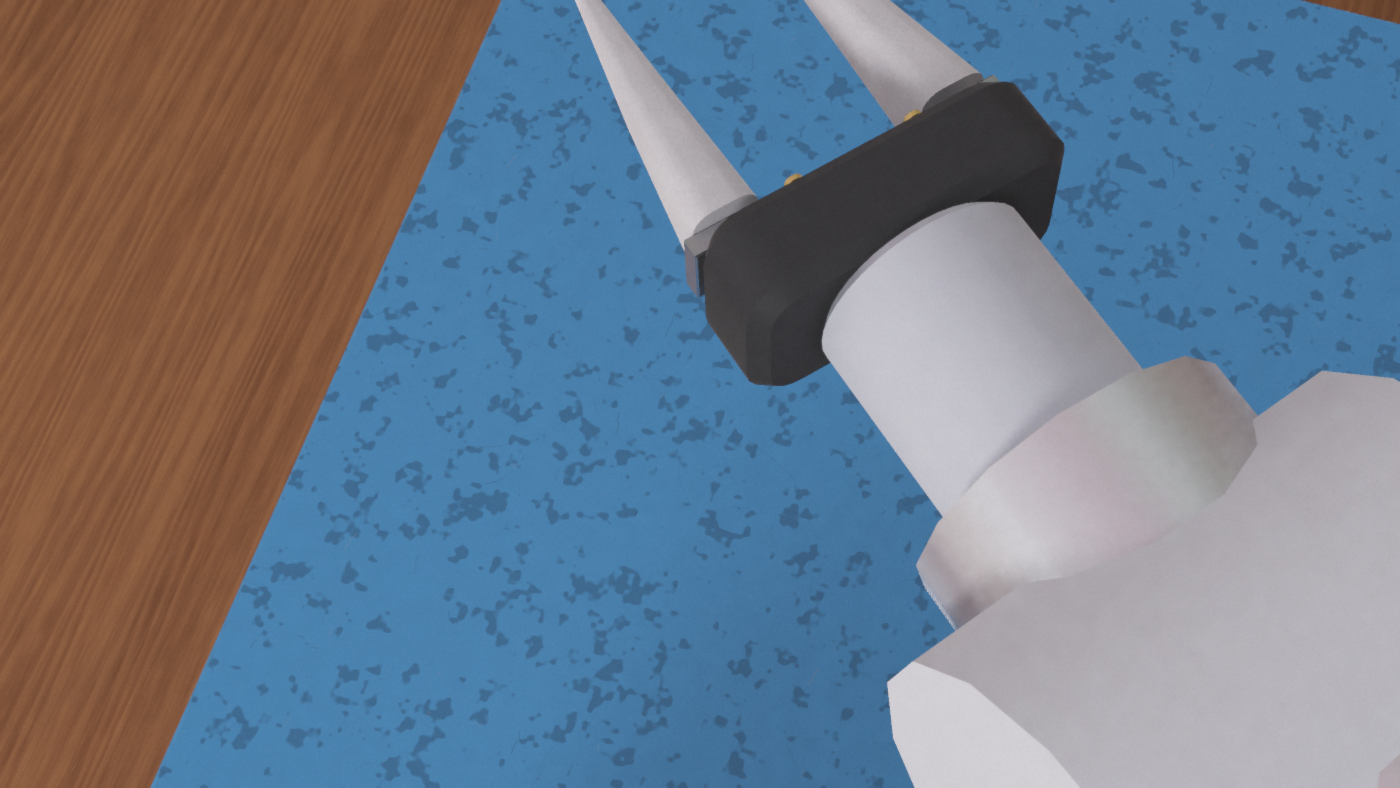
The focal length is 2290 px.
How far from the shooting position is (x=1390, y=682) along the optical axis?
0.451 metres

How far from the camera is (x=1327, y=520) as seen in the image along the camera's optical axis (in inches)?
18.40

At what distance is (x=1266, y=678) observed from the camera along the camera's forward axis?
0.449 meters

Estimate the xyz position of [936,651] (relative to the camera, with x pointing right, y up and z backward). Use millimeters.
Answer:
(50, -54, -480)

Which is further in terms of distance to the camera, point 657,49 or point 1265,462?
point 657,49

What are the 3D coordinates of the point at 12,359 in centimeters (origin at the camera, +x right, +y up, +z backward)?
(-51.5, 2.6, -171.8)

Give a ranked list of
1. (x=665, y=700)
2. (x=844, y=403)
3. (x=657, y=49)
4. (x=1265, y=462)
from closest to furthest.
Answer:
(x=1265, y=462) → (x=665, y=700) → (x=844, y=403) → (x=657, y=49)

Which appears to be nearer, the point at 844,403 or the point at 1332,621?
the point at 1332,621

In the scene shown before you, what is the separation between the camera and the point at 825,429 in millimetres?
887

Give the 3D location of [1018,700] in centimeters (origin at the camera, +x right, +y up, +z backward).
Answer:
(6.3, -6.0, -45.3)

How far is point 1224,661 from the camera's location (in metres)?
0.451

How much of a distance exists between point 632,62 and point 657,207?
14.16 inches

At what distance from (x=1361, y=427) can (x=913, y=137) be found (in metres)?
0.127

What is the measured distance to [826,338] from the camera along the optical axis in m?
0.544

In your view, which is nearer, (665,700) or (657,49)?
(665,700)

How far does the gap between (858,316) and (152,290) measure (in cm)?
129.9

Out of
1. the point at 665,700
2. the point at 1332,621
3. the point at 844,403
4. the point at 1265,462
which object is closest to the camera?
the point at 1332,621

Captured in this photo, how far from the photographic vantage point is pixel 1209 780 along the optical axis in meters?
0.439

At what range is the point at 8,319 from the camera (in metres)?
1.734

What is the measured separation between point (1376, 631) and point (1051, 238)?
48.9 cm

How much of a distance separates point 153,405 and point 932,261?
1262 millimetres

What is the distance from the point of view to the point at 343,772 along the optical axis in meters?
0.820

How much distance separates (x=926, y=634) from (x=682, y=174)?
0.336m
